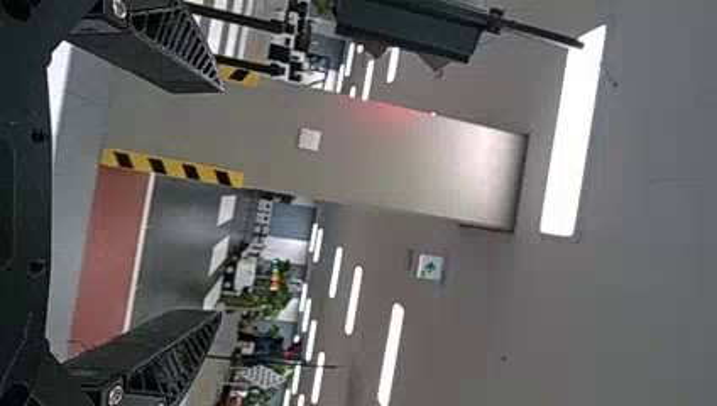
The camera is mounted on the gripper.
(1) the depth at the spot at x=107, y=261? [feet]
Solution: approximately 8.7 feet
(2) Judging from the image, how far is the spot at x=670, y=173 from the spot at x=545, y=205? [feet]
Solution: approximately 2.3 feet
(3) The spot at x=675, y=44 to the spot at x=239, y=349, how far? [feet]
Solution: approximately 23.3 feet
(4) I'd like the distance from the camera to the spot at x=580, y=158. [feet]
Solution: approximately 6.7 feet
